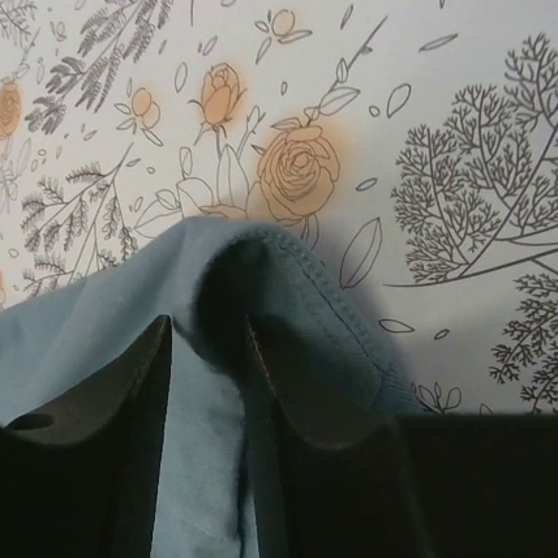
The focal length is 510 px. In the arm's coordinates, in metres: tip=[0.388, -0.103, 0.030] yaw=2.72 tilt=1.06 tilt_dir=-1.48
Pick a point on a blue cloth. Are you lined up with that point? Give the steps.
Blue cloth: at (211, 270)
Spot straight below the gripper: (205, 325)
Gap right in the image ~ 0.005 m
Gap up in the image ~ 0.016 m
Image right, in the arm's axes = (cos(yaw), sin(yaw)) = (cos(2.72), sin(2.72)) = (-0.912, 0.409)
Image up, in the arm's axes = (-sin(yaw), cos(yaw)) = (-0.409, -0.912)
Move = gap right * image right + gap up * image up = 0.005 * (-0.912, 0.409) + 0.016 * (-0.409, -0.912) = (-0.011, -0.013) m
Goal = tip + move = (0.388, -0.103) + (-0.011, -0.013) = (0.377, -0.116) m
Distance to move = sqrt((-0.011)**2 + (-0.013)**2) = 0.017 m
Lined up (within 0.02 m)? 0.017 < 0.02, so yes
